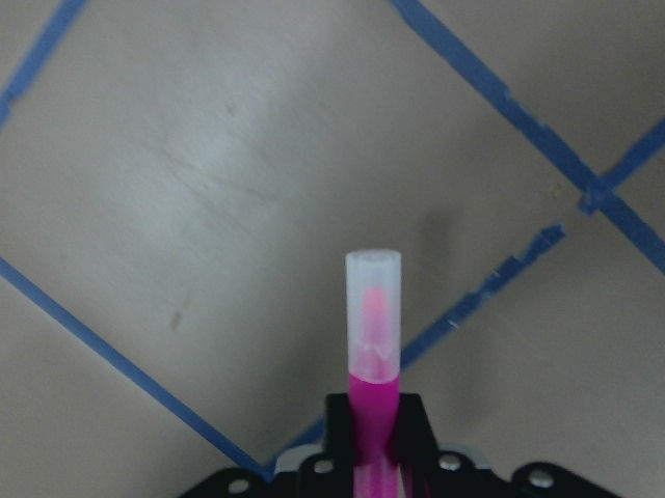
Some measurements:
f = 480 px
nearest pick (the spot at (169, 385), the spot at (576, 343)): the spot at (576, 343)
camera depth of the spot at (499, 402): 258 mm
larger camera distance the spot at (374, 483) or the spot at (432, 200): the spot at (432, 200)
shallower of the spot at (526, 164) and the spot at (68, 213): the spot at (526, 164)
